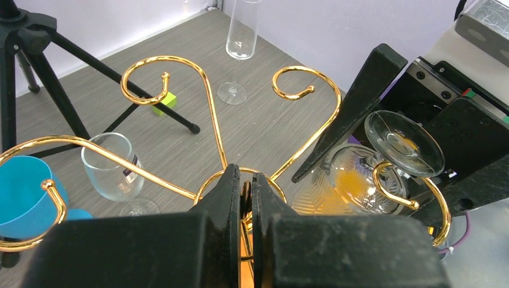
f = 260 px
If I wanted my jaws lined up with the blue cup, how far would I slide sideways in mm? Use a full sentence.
Measured sideways from the fingers, the position of the blue cup is 297 millimetres left.
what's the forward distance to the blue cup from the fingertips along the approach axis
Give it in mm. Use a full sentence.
Counting only the direction the gripper points, the blue cup is ahead of the jaw tips by 83 millimetres.
